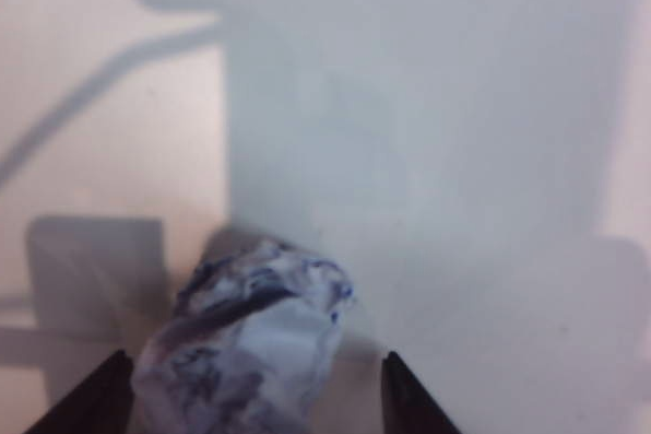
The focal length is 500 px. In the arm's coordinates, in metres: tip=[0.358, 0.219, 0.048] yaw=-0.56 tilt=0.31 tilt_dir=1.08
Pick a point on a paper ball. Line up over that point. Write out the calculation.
Paper ball: pixel (247, 344)
Spot straight below the gripper: (261, 371)
Gap right in the picture ≈ -0.001 m
Gap up in the picture ≈ 0.011 m
Picture right, in the arm's axes = (cos(yaw), sin(yaw)) = (cos(-0.56), sin(-0.56)) = (0.847, -0.531)
Picture up, in the arm's axes = (-sin(yaw), cos(yaw)) = (0.531, 0.847)
Move = gap right × picture right + gap up × picture up = -0.001 × (0.847, -0.531) + 0.011 × (0.531, 0.847) = (0.005, 0.010) m
New position = tip + move = (0.358, 0.219) + (0.005, 0.010) = (0.363, 0.229) m
Distance to move = √(0.005² + 0.010²) = 0.011 m
Lined up to begin with (within 0.02 m)? 0.011 < 0.02, so yes
